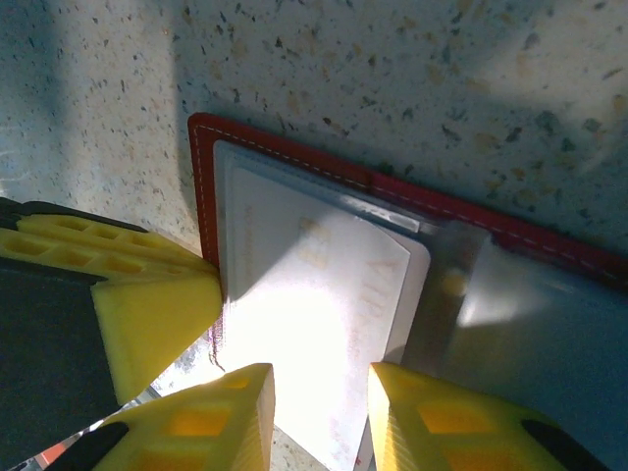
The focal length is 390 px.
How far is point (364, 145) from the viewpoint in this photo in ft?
0.267

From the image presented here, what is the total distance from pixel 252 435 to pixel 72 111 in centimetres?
16.5

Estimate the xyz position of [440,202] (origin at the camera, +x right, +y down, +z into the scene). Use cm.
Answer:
(2.3, -0.7, 7.1)

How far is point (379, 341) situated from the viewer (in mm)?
88

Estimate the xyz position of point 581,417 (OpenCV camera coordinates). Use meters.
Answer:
(0.047, 0.031, 0.067)

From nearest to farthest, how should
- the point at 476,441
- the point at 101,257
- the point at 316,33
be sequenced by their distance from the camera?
the point at 476,441 < the point at 316,33 < the point at 101,257

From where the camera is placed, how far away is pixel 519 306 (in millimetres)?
65

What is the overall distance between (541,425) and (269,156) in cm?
7.6

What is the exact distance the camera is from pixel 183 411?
70 millimetres

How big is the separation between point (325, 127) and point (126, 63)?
0.274 ft

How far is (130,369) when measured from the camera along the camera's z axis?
9.9 cm

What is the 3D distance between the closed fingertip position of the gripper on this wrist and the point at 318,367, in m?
0.014

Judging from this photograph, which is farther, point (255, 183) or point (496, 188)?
point (255, 183)

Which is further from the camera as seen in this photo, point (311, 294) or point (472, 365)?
point (311, 294)

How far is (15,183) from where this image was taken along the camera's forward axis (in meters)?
0.269

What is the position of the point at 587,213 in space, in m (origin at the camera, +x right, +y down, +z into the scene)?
(0.043, -0.004, 0.061)

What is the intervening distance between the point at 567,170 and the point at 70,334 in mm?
109

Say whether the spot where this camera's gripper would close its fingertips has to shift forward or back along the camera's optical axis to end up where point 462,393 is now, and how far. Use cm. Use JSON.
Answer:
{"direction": "back", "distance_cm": 2.1}

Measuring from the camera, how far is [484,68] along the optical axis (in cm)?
6.2

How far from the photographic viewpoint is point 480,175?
69mm

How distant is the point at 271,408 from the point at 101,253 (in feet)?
0.211

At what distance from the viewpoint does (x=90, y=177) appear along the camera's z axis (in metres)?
0.180

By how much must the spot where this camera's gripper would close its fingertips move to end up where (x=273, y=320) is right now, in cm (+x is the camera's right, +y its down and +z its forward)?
(-1.4, -1.1, 1.8)

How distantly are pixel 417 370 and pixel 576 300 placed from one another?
0.036 metres

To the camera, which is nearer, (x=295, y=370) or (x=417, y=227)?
(x=417, y=227)

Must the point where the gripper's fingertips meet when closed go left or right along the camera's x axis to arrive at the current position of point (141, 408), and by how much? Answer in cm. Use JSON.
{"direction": "left", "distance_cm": 3.2}

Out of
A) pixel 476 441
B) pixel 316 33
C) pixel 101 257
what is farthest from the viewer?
pixel 101 257
